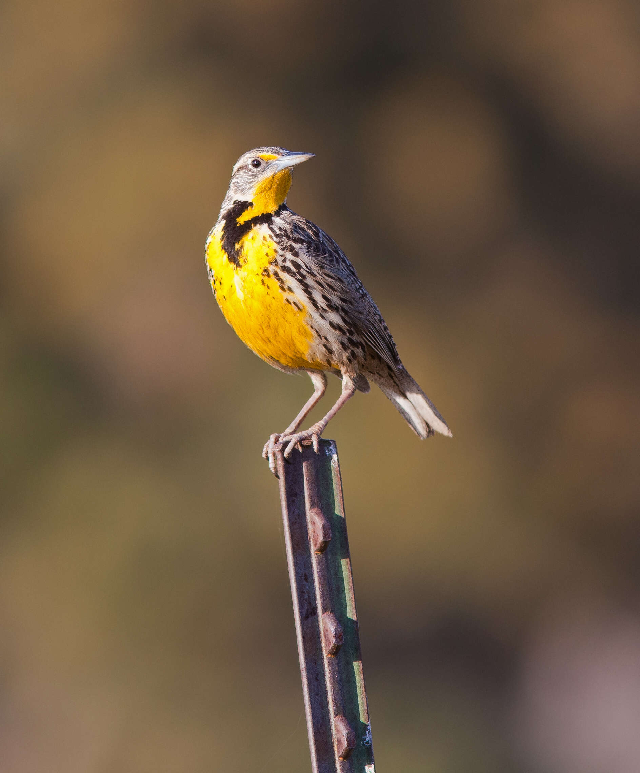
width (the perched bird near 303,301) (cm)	7.2
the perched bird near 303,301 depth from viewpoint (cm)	70.8
